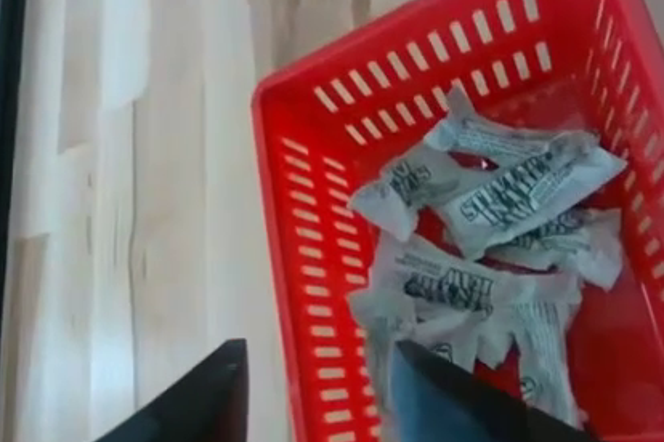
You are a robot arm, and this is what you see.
the stray packet @ [574, 244] in-plane gripper correction: right by 3.3 inches and up by 0.3 inches
the red basket @ [542, 42] in-plane gripper correction: right by 3.0 inches and up by 2.7 inches
TCP to the red basket @ [542, 42] along tool axis: 3.3 inches
